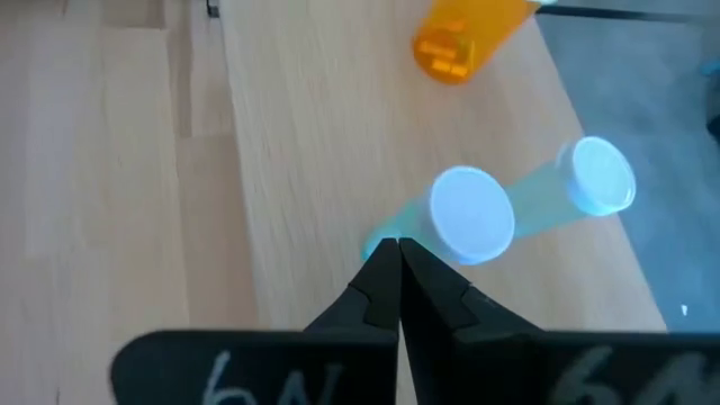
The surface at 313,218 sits 14.8 centimetres from the camera.
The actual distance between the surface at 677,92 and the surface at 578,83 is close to 74.4 centimetres.
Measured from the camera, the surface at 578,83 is 181.4 centimetres away.
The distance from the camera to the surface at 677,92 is 204.4 centimetres.
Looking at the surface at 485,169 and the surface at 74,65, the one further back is the surface at 74,65.
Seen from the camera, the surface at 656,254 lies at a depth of 157.7 centimetres.
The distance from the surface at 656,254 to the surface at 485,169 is 188.3 centimetres.
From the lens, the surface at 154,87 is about 30.1 centimetres away.
